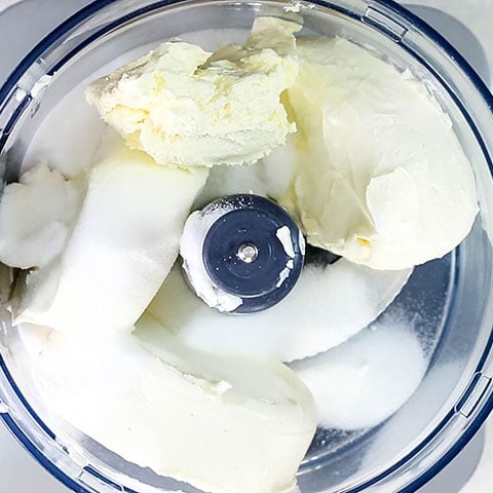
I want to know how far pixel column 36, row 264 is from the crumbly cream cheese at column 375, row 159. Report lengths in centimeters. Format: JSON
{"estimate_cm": 13.1}
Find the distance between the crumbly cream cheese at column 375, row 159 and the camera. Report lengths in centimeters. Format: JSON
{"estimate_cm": 47.9}
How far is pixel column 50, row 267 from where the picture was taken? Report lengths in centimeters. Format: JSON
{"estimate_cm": 49.1}
